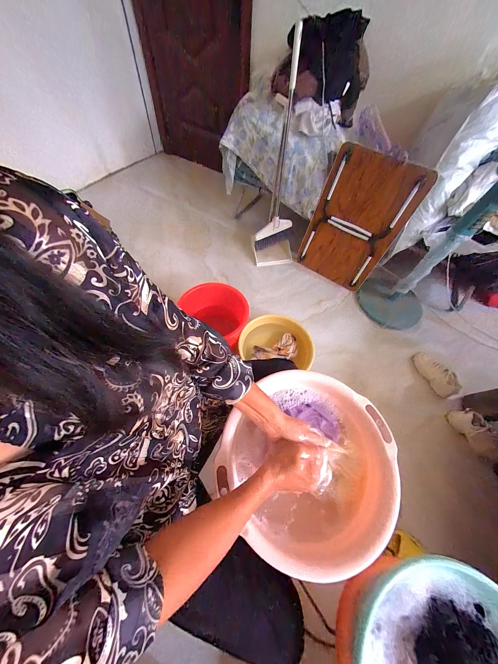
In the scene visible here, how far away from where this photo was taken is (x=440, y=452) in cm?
100.4

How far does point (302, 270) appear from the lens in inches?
57.81

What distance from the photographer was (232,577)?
17.36 inches

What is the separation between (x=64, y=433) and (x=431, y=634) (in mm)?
669

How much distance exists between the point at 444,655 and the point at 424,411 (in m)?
0.986

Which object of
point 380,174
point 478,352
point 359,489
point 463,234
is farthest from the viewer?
point 478,352

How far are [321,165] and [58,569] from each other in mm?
1533

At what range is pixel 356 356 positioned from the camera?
48.89 inches

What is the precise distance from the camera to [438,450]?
39.73 inches

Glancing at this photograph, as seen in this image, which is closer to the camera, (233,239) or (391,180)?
(391,180)

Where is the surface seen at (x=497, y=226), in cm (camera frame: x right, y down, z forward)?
(119.1, -50.4, 102.7)

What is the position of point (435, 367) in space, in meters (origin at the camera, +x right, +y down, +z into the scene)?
(0.988, 0.188, 1.132)

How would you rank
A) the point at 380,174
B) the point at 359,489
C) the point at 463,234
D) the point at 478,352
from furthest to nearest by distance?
the point at 478,352 > the point at 380,174 > the point at 463,234 > the point at 359,489

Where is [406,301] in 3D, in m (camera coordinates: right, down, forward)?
(0.955, -0.185, 1.294)

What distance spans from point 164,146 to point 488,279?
256.6 cm

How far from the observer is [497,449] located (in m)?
0.910

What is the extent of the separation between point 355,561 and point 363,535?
0.046 metres

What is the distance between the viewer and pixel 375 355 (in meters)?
1.291

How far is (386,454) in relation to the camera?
466 mm

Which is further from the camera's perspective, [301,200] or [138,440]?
[301,200]

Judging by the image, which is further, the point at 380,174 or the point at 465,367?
the point at 465,367

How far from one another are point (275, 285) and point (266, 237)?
32.2 cm

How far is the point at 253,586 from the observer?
0.432 m
